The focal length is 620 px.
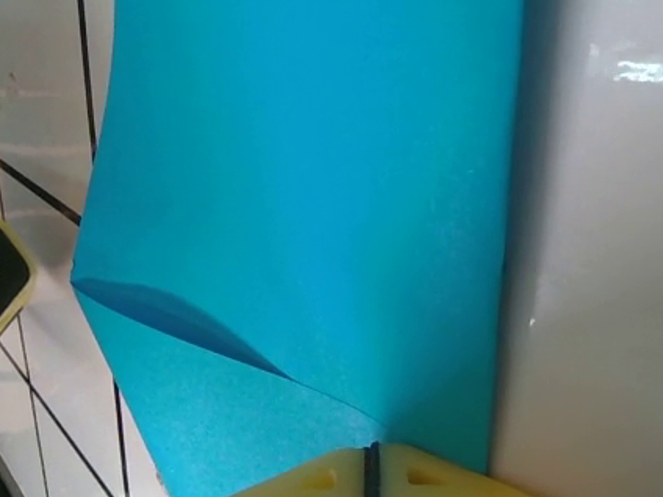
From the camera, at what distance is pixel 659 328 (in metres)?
0.059

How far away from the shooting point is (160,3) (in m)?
0.110

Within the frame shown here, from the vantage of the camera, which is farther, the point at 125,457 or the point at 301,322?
the point at 125,457

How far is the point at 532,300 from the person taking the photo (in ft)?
0.228

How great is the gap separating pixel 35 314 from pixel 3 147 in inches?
2.51

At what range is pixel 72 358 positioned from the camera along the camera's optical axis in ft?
0.706

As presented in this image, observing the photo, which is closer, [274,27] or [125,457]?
[274,27]

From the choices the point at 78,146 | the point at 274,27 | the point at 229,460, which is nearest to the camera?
the point at 274,27

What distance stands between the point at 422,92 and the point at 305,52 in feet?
0.069

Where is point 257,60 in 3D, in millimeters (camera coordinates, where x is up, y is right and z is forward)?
(28, -11, 94)

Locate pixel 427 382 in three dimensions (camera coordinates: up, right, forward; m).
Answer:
(-0.018, 0.013, 0.084)

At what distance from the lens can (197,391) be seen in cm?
13.5

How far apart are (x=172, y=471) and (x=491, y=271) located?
4.71 inches

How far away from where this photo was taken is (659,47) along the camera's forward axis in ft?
0.176

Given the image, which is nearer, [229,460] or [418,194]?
[418,194]

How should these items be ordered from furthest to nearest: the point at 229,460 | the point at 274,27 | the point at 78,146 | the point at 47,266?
1. the point at 47,266
2. the point at 78,146
3. the point at 229,460
4. the point at 274,27

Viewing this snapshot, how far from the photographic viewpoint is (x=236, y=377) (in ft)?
0.398

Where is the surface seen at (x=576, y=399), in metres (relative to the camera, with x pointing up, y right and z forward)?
(-0.017, 0.027, 0.068)

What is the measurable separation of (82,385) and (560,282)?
7.45 inches

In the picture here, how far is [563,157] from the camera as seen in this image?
63 millimetres

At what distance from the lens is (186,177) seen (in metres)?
0.117

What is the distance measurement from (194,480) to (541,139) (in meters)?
0.124
